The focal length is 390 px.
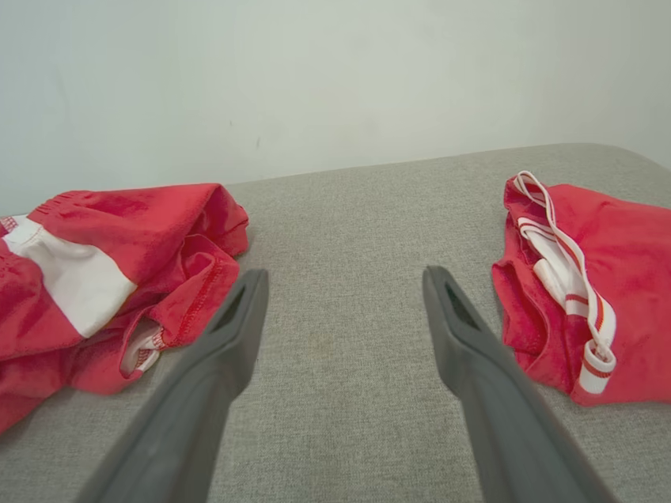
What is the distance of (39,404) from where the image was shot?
22.5cm

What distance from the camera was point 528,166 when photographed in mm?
390

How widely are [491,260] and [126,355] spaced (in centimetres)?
23.9

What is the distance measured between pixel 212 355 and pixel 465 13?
581 millimetres

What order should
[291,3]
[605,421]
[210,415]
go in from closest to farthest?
1. [210,415]
2. [605,421]
3. [291,3]

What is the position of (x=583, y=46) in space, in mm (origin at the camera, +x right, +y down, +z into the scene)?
(340, -283, 516)

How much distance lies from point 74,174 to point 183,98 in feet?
0.777

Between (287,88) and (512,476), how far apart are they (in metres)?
0.592

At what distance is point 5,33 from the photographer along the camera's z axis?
55.5 cm

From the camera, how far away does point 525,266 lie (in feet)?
0.756

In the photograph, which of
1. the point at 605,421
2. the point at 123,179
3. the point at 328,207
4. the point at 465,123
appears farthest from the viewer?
the point at 123,179

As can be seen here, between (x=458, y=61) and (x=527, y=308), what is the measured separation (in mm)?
449

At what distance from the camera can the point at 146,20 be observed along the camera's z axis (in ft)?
1.773

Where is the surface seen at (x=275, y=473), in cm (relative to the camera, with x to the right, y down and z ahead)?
(-2.8, 10.3, 17.5)

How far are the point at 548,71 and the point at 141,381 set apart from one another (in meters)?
0.613

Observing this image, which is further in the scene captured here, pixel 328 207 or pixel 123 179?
pixel 123 179

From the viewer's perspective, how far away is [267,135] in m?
0.612

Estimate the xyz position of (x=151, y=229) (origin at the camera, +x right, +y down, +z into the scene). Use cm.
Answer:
(-10.6, -1.2, 23.1)

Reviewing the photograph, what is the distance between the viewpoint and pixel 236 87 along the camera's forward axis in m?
0.578

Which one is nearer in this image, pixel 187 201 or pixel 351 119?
pixel 187 201

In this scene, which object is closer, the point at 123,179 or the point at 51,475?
the point at 51,475

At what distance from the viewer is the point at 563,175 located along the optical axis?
0.364 meters

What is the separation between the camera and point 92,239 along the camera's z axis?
224 mm
